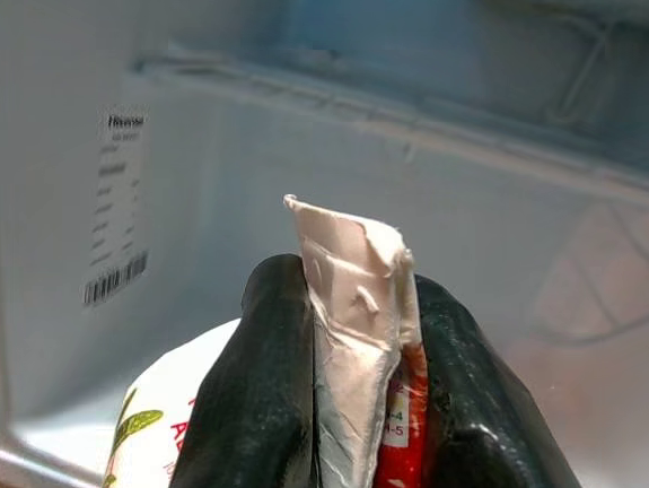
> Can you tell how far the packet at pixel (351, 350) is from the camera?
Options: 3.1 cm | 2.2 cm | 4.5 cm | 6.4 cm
6.4 cm
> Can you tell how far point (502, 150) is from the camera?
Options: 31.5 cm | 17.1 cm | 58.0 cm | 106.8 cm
31.5 cm
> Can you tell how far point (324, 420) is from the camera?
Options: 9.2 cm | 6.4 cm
6.4 cm
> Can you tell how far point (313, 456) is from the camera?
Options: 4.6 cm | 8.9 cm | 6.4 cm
6.4 cm
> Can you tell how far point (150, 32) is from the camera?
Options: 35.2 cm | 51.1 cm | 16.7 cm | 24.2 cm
24.2 cm
